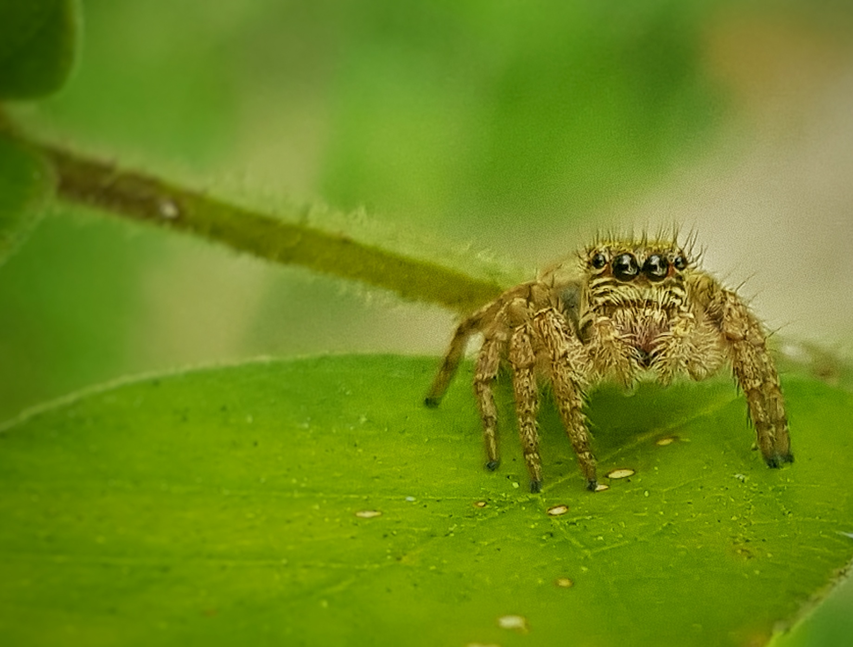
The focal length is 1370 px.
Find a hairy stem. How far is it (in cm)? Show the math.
Location: (259, 234)
Edges: (41, 149), (491, 299)
Span in pixels = sqrt((491 - 41)**2 + (299 - 149)**2) = 474 px
Physical span ~ 1.3 cm
Depth = focal length * physical span / span in pixels = 1370 * 1.3 / 474 = 3.8 cm
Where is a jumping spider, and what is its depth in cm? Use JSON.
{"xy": [615, 344], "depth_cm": 3.9}
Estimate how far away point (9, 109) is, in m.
0.03
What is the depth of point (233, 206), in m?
0.04
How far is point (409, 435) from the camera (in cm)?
3.4
